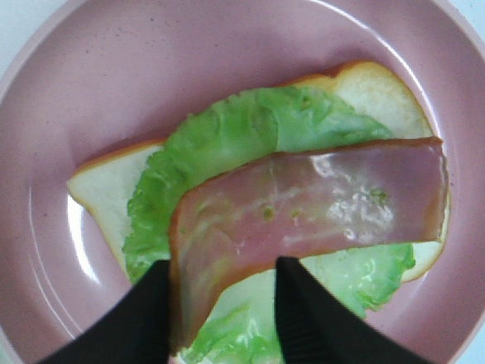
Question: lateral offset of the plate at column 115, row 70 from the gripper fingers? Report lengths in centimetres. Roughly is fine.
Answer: 4 cm left

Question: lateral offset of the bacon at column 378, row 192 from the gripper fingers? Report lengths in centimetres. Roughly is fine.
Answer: 6 cm right

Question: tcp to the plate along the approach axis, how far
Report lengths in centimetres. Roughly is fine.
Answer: 6 cm

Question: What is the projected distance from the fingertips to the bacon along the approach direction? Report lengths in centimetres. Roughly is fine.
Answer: 4 cm

